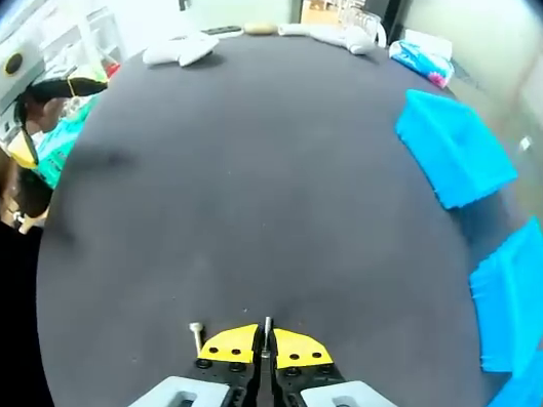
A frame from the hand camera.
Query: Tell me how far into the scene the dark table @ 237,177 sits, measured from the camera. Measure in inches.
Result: 6.5 inches
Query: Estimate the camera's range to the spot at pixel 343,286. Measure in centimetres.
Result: 12.8 centimetres
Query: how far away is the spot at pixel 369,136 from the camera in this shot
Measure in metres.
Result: 0.199 metres
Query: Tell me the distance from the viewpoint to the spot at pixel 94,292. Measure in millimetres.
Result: 114 millimetres
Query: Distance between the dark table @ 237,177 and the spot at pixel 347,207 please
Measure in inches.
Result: 3.4 inches
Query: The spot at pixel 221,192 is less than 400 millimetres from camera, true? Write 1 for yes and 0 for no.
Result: 1
